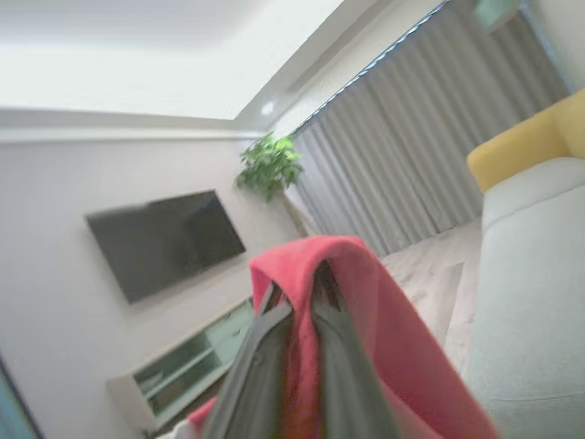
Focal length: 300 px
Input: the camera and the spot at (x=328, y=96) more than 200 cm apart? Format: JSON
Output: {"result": true}
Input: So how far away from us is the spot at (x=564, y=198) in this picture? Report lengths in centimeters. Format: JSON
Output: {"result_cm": 103.2}
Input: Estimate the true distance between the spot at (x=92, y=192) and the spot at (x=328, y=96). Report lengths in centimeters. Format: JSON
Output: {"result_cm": 272.8}
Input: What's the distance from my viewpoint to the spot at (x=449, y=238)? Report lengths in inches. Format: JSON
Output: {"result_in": 112.9}
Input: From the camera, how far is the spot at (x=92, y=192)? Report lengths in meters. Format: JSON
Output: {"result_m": 2.308}
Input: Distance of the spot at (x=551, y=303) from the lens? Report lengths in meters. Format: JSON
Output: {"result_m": 0.507}
